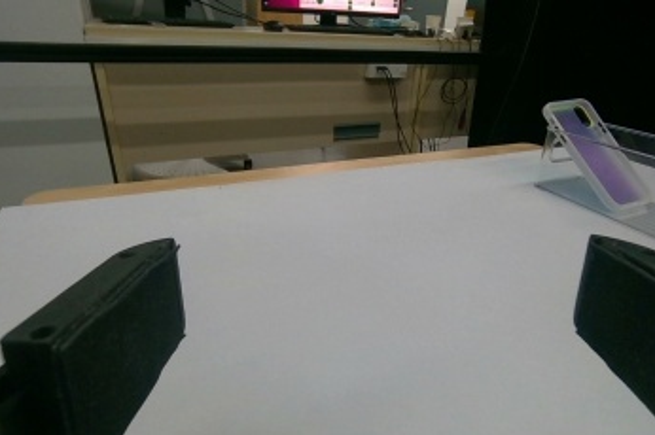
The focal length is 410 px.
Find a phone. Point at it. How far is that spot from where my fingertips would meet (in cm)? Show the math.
Where the fingertips would meet: pixel (370, 254), depth ~ 11.4 cm
Phone: pixel (584, 137), depth ~ 45.2 cm
Ahead = object depth - fingertip depth = 45.2 - 11.4 = 33.8 cm
Right of the fingertips ~ 26.6 cm
Down from the fingertips ~ -10.7 cm
Straight-line distance = sqrt(ahead**2 + right**2 + down**2) = sqrt(33.8**2 + 26.6**2 + (-10.7)**2) = 44.3 cm
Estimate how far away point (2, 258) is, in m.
0.305
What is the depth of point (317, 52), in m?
1.154
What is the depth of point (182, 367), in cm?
21.9
